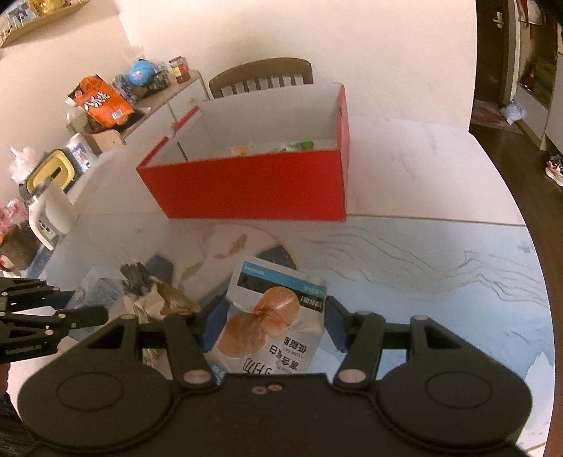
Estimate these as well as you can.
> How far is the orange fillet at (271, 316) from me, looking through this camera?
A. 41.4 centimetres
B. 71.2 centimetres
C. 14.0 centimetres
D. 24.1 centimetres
C. 14.0 centimetres
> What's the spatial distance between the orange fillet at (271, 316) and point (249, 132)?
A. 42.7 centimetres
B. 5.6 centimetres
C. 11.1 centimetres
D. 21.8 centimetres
A. 42.7 centimetres
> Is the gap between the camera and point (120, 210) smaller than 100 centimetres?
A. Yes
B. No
A. Yes
